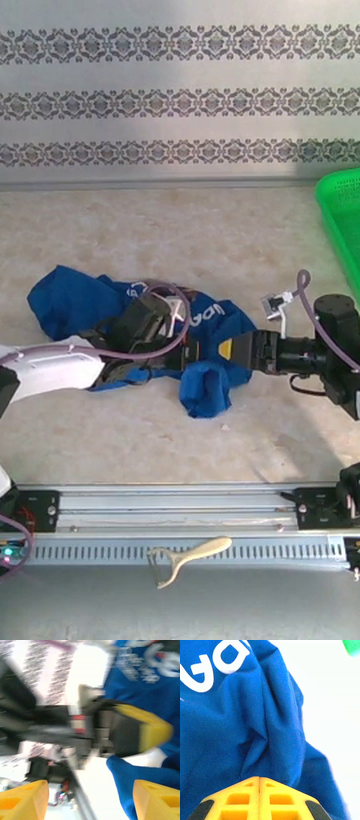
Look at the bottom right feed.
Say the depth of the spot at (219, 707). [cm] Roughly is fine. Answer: 11 centimetres
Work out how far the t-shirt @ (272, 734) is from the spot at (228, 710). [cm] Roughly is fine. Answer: 4 centimetres
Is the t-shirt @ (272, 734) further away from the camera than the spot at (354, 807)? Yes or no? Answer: no
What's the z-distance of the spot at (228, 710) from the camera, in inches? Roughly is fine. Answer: 4 inches
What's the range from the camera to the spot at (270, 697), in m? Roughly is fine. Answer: 0.12 metres
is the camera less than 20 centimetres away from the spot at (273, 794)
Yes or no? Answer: yes
